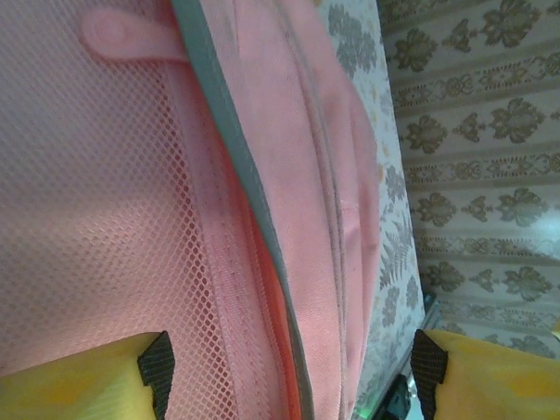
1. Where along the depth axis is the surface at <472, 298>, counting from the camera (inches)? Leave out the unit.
26.9
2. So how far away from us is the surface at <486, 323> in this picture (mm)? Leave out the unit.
683
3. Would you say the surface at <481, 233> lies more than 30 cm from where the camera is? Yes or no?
Yes
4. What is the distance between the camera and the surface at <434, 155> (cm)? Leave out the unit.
63.6
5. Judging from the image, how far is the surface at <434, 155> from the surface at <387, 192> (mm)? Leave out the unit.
156
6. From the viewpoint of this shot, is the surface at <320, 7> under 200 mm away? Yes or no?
No
